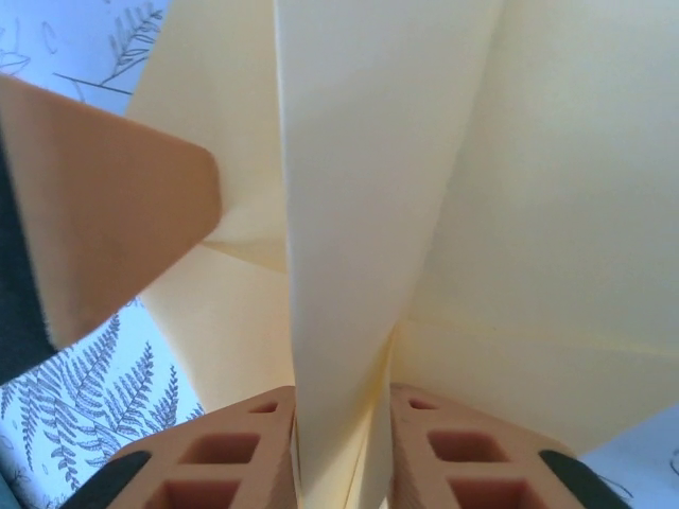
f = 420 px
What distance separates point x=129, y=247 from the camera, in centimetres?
Around 6.7 cm.
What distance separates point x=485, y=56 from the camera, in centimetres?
Around 8.4 cm.
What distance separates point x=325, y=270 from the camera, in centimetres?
Around 9.6 cm.
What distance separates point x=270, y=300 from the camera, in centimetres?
Around 11.7 cm.
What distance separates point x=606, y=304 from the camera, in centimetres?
Around 8.2 cm.
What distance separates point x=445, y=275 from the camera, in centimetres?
Around 9.5 cm.
